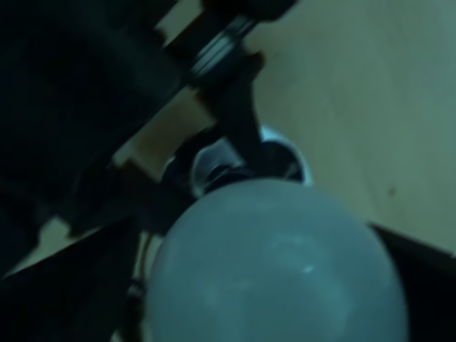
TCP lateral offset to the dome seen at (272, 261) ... Right: 0.2 centimeters.
